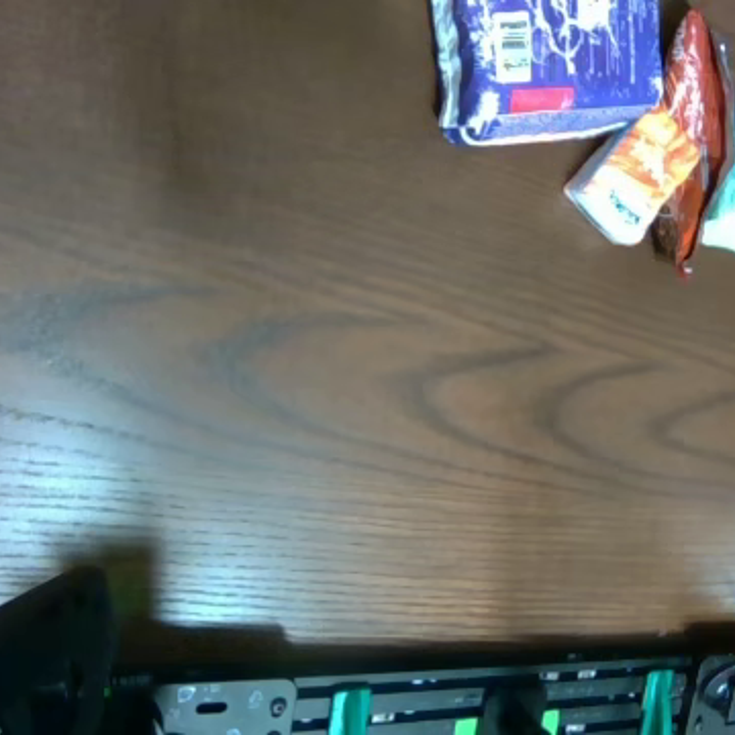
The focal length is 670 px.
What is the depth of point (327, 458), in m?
0.383
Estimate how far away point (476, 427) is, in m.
0.420
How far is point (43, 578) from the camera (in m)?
0.330
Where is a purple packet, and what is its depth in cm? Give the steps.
Location: (552, 64)
Edges: (442, 72), (662, 72)
Size in pixels = 662 - 442 = 220 px
Physical size ≈ 12.5 cm
Depth = focal length · physical size / size in pixels = 670 · 12.5 / 220 = 38.1 cm
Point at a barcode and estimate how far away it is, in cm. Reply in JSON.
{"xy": [511, 39], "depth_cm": 33.8}
